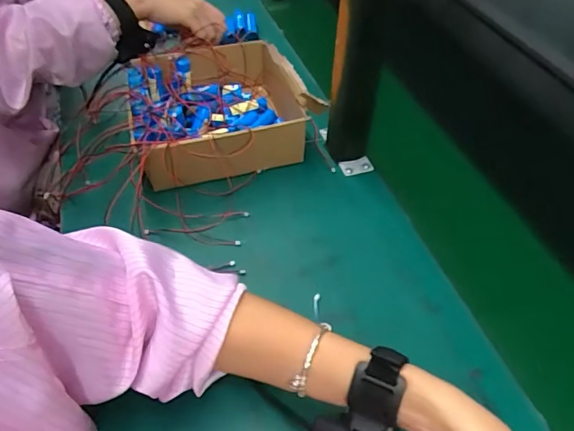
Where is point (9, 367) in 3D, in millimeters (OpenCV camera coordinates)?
(-137, 75, 228)

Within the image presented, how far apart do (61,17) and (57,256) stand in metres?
0.422

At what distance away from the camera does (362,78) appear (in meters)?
0.519

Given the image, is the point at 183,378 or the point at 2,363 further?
the point at 183,378

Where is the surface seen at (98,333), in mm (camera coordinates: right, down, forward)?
(-121, 76, 297)

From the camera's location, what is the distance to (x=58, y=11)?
0.569 m

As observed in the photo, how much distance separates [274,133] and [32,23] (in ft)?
1.050

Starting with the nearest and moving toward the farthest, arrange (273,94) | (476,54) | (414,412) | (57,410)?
1. (57,410)
2. (414,412)
3. (273,94)
4. (476,54)

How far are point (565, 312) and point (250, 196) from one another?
0.363 metres

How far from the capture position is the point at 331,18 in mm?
940

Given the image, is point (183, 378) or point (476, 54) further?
point (476, 54)

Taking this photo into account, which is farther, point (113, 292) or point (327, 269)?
point (327, 269)

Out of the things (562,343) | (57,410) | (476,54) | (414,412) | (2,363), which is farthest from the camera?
(476,54)

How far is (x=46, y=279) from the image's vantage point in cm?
26.6

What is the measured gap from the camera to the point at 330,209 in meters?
0.553

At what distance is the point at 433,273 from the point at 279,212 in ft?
0.620

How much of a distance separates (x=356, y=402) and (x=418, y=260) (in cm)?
21.6

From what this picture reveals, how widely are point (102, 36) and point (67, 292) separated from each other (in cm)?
43.4

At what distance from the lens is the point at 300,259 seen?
0.506 m

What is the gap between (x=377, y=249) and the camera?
0.513m

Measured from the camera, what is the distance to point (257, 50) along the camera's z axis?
2.191 feet

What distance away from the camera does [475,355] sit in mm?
430

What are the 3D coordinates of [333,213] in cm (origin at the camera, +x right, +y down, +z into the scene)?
(5.5, -0.3, 54.8)
